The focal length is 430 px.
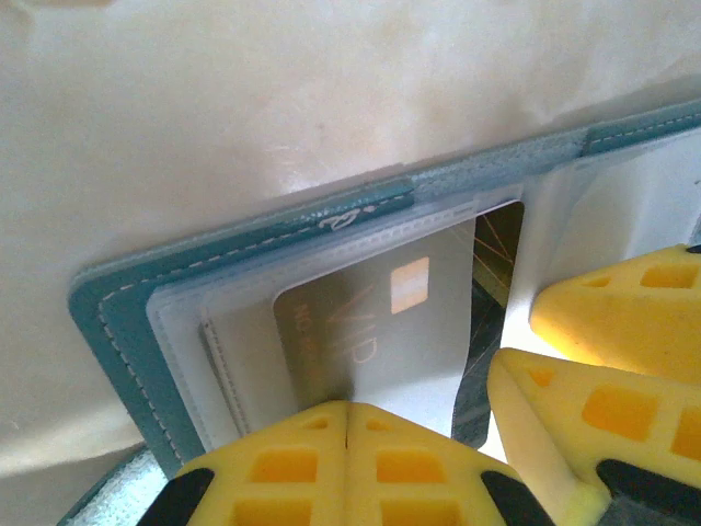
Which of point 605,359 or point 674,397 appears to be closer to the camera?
point 674,397

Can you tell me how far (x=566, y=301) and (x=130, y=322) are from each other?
9.7 cm

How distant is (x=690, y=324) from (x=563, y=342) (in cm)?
2.9

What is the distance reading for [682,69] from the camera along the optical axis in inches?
3.87

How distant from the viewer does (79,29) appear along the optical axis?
0.048 meters

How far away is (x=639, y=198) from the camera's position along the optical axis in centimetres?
11.3

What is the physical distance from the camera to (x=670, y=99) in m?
0.102

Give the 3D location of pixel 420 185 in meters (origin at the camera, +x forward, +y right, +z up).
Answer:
(0.080, 0.014, 0.015)

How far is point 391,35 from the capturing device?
0.211 feet

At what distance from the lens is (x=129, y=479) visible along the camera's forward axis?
84mm

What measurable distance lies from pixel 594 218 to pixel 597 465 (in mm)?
66

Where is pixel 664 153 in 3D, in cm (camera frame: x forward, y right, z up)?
(10.8, 8.2, 2.9)

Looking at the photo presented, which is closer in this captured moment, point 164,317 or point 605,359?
point 164,317

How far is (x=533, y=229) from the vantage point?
0.323 ft

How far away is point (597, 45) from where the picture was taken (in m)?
0.083

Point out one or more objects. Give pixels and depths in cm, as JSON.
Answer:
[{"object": "dark card", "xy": [490, 275], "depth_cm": 9.9}, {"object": "grey VIP card", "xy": [372, 318], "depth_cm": 8.8}]

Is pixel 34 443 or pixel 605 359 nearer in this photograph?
pixel 34 443

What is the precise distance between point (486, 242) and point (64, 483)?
9.7cm
